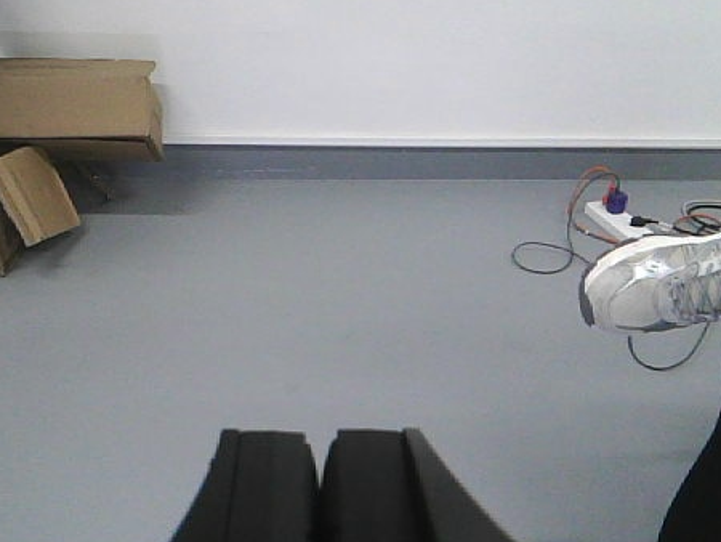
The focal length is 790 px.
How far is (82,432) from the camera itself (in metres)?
1.385

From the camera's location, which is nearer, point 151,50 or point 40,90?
point 40,90

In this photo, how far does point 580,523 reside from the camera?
1.272 metres

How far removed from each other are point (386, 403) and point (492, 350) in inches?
11.39

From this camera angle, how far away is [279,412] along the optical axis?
145.3cm

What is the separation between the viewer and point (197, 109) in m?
2.207

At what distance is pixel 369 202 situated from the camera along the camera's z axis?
2210 mm

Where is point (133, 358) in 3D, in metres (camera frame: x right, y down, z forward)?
(-0.453, 0.175, 1.569)

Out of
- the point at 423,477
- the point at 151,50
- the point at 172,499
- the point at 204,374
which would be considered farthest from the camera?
the point at 151,50

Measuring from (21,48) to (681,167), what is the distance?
6.160 feet

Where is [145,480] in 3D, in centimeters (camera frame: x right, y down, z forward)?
(-35.6, 34.6, 129.7)

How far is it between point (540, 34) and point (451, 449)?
4.102 ft

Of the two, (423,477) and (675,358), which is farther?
(675,358)

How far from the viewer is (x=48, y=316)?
66.11 inches

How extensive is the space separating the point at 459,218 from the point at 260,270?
1.917ft

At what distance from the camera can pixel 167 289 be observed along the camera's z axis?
1.791 metres

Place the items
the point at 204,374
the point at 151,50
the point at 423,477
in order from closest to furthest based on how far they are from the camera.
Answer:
the point at 423,477 → the point at 204,374 → the point at 151,50

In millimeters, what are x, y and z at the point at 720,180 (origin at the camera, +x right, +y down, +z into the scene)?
(1053, -266, 2413)

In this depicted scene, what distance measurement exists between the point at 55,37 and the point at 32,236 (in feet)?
2.072

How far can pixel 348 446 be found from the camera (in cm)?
12.2

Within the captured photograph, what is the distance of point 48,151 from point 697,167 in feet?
5.915

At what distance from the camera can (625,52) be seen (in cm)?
219.5

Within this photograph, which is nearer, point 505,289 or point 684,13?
point 505,289
